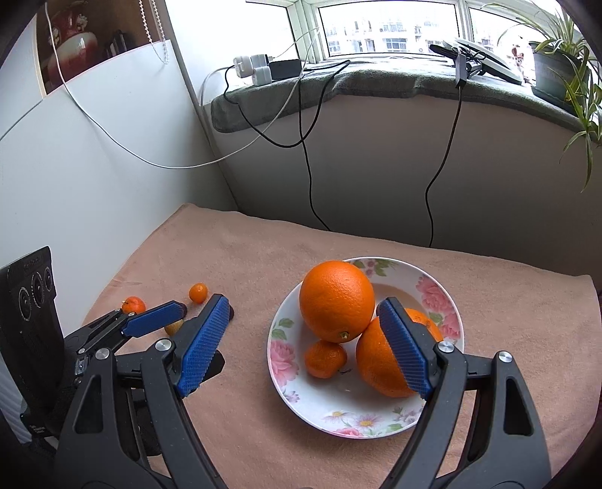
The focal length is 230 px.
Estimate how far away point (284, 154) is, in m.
0.434
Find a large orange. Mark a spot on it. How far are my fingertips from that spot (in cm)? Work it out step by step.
Where the fingertips would meet: at (304, 301), depth ≈ 12.9 cm
Large orange: at (335, 294), depth ≈ 16.8 cm
Forward = object depth - fingertip depth = 16.8 - 12.9 = 3.9 cm
Right of the fingertips ≈ 2.4 cm
Down from the fingertips ≈ 0.6 cm
Total distance = √(forward² + right² + down²) = √(3.9² + 2.4² + 0.6²) = 4.6 cm
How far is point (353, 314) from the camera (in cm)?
16.3
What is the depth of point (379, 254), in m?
0.283
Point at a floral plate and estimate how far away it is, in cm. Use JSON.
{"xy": [343, 406], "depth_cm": 15.4}
